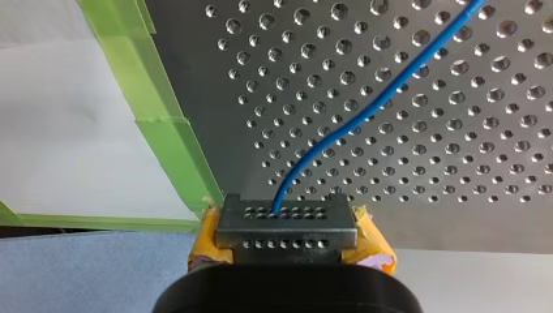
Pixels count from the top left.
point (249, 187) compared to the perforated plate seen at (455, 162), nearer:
the perforated plate seen at (455, 162)
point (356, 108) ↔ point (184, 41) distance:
11.6 cm
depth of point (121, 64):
26.6 cm
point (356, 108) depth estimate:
25.3 cm
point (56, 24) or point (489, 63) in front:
point (489, 63)
